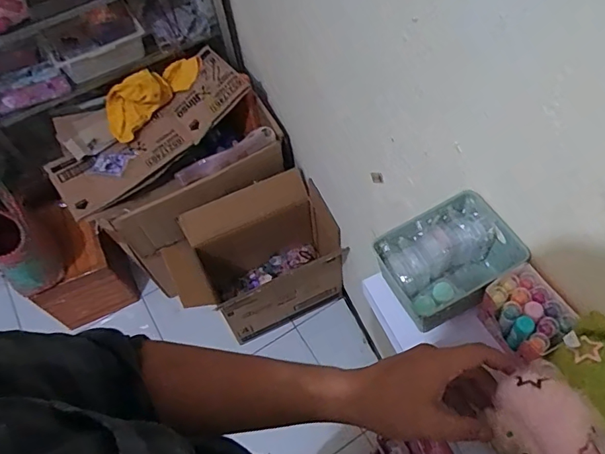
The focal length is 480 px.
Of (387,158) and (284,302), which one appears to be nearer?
(284,302)

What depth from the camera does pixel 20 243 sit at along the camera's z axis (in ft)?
4.161

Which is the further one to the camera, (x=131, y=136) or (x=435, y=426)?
(x=131, y=136)

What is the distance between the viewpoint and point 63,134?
4.641ft

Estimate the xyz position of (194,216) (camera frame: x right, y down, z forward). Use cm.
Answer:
(-30.6, -3.1, 138.4)

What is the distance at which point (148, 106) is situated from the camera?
54.94 inches

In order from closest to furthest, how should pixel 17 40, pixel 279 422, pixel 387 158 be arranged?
pixel 279 422, pixel 17 40, pixel 387 158

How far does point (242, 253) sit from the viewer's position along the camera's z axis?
155.1cm

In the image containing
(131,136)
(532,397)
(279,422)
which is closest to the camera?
(532,397)

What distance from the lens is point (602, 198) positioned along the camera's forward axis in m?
0.381

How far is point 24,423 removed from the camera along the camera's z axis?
0.917 feet

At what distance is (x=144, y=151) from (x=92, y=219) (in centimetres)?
23.6

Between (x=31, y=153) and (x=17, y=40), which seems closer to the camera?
(x=17, y=40)

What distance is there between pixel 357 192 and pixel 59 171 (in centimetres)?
94.8

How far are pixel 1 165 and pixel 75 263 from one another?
548 mm

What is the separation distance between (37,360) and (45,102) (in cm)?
120.4

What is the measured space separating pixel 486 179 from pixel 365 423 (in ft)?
0.932

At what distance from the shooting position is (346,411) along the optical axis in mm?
437

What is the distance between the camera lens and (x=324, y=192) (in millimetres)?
1769

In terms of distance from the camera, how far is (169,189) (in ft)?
4.354

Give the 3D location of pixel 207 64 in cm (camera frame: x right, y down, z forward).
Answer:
(-27.9, -47.8, 142.8)

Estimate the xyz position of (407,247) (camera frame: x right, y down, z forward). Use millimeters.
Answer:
(121, 23, 545)

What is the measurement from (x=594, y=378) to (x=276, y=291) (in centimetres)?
100.7
